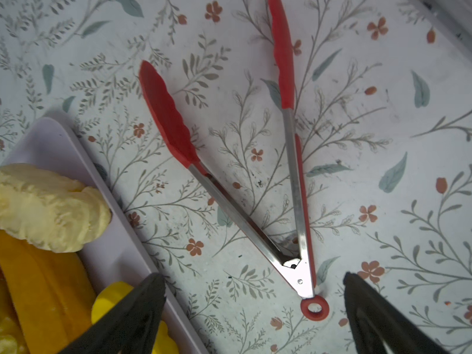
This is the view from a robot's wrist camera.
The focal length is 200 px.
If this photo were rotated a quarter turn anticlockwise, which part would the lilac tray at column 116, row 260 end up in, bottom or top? bottom
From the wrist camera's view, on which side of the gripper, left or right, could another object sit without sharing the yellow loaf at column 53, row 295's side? right
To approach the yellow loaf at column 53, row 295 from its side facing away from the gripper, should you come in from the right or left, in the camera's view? left
